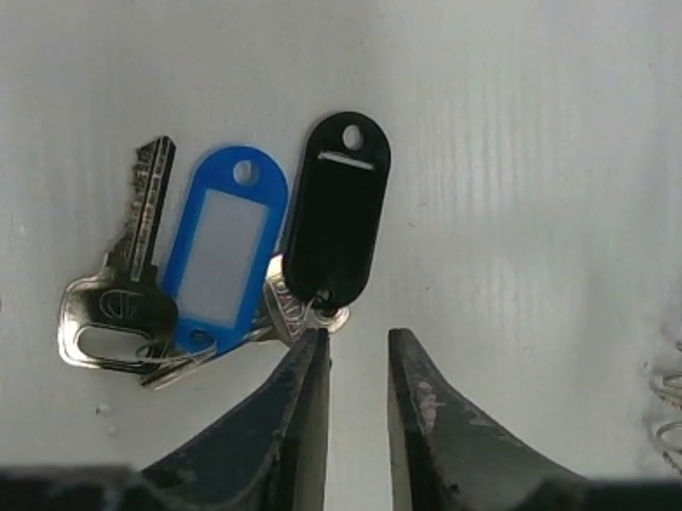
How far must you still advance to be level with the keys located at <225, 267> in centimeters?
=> 1.8 centimeters
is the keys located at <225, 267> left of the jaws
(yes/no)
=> yes
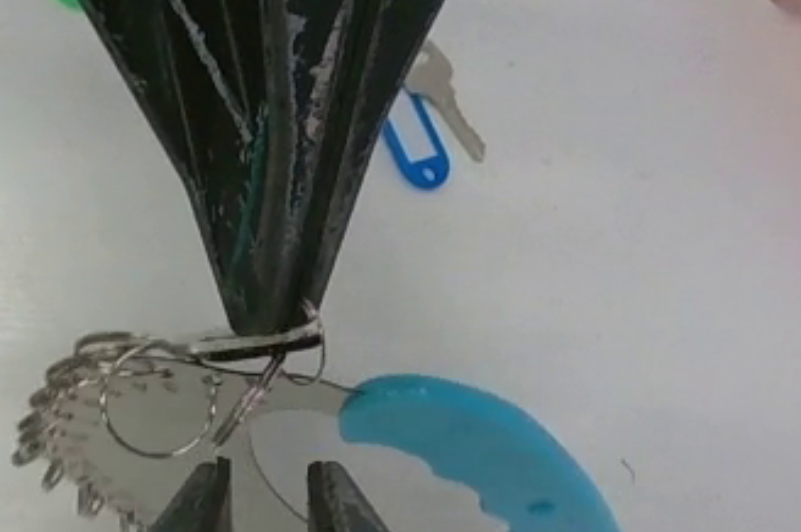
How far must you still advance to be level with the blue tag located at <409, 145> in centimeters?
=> 21.1 centimeters
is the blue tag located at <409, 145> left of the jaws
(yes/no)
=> no
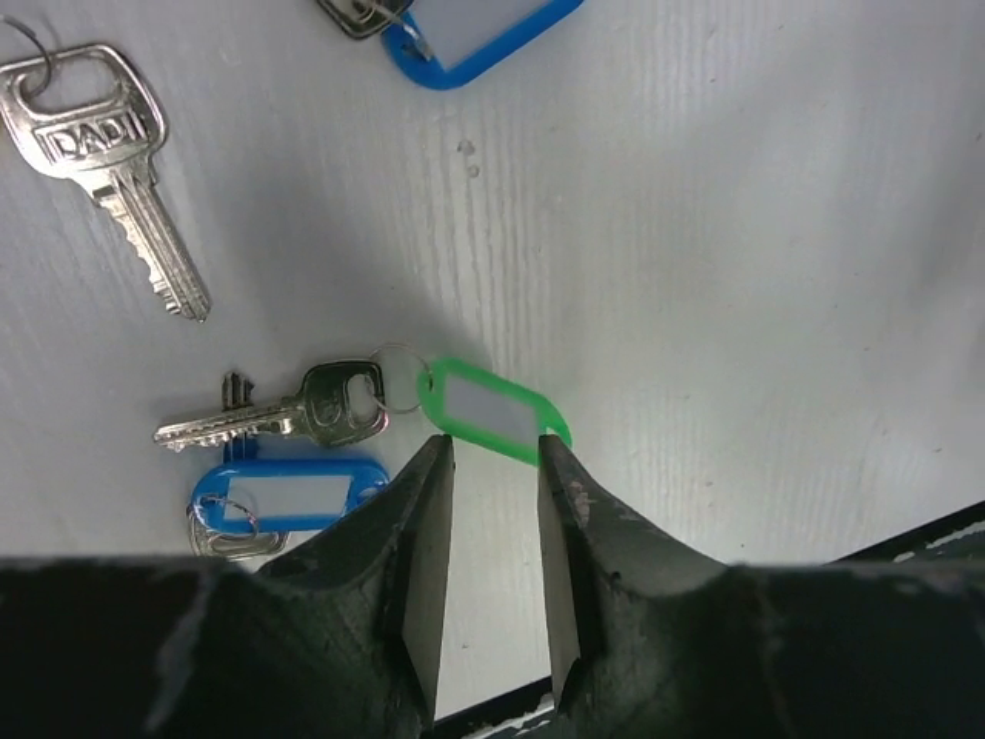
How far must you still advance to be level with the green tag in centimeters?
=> 1.1 centimeters
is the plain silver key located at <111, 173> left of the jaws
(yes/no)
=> yes
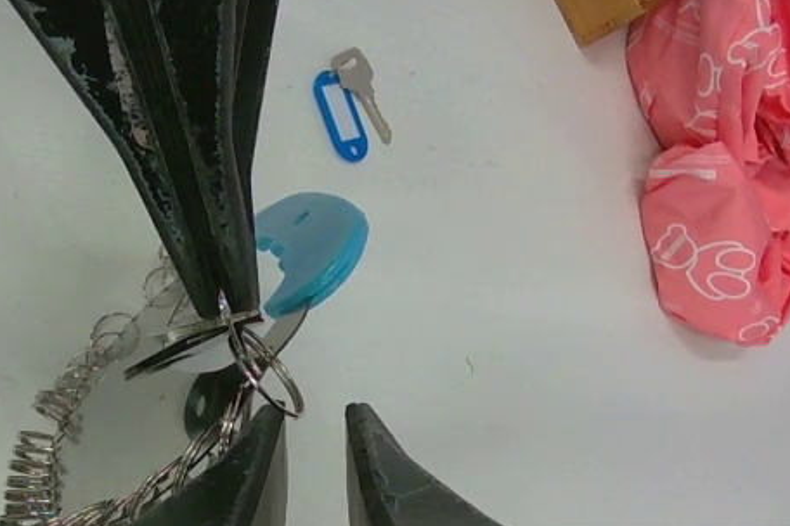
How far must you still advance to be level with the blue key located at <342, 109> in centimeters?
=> 23.2 centimeters
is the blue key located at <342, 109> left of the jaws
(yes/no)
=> no
